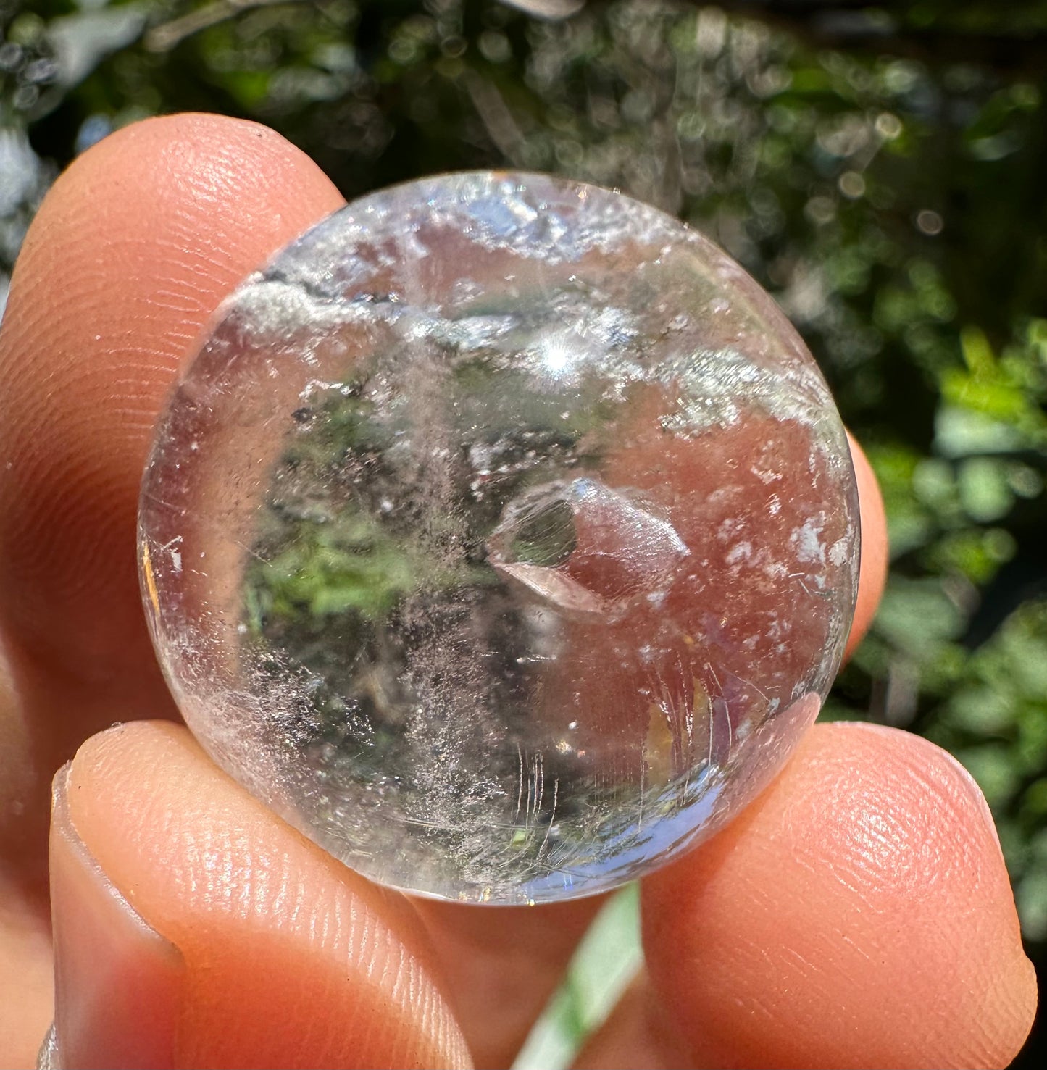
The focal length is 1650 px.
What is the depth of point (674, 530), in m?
0.07
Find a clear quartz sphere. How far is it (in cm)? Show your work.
Location: (498, 536)
Opposite edges: (471, 177), (530, 900)
Size in pixels = √((530 - 471)² + (900 - 177)²) = 725 px
True size ≈ 3.2 cm
Depth = focal length × true size / size in pixels = 1650 × 3.2 / 725 = 7.3 cm
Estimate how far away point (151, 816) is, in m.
0.08
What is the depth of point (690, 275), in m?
0.08
